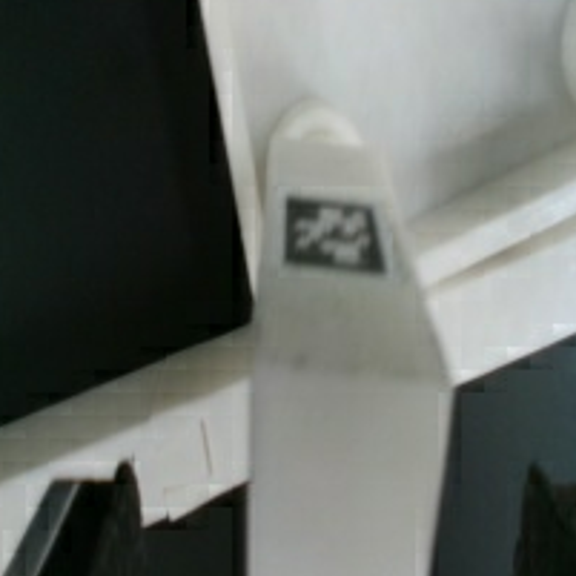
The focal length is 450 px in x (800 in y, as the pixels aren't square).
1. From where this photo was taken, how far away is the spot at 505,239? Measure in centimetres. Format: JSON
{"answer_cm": 15.1}
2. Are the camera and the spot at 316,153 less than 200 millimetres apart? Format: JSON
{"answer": true}
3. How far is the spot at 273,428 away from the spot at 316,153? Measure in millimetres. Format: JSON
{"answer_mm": 62}
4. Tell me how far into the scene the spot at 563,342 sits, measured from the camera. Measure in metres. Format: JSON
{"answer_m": 0.191}
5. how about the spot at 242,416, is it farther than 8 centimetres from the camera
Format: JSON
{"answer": true}
